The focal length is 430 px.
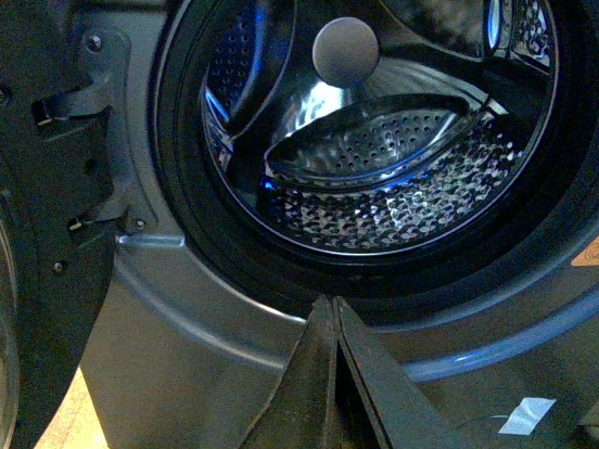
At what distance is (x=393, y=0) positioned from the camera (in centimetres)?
69.1

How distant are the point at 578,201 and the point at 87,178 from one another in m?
0.401

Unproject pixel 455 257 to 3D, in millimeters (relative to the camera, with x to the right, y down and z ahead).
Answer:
(169, 36, 476)

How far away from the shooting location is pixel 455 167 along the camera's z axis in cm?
64.1

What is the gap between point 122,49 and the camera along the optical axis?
28.6 cm

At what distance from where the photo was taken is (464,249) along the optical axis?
476 mm

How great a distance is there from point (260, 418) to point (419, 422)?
2.3 centimetres

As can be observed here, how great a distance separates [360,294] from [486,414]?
0.225m

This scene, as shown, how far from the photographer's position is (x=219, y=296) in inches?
16.17

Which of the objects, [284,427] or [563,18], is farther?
[563,18]

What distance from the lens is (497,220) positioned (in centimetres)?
46.4

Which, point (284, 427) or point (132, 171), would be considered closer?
point (284, 427)

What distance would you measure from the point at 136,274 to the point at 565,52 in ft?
1.346

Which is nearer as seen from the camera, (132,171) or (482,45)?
(132,171)

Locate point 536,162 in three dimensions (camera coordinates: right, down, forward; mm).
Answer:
(231, -61, 429)

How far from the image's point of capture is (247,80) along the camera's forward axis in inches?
29.65

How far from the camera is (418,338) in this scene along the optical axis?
44.3cm

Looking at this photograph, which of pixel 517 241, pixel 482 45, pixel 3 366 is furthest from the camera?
pixel 482 45

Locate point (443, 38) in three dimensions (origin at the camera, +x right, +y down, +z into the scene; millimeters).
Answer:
(231, -300, 708)

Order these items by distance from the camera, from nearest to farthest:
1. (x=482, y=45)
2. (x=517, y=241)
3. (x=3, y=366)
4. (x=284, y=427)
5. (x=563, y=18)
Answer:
(x=284, y=427)
(x=3, y=366)
(x=563, y=18)
(x=517, y=241)
(x=482, y=45)

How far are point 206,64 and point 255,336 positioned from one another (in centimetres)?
26.2

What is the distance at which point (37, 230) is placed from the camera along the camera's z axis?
265 millimetres

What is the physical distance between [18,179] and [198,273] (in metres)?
0.181
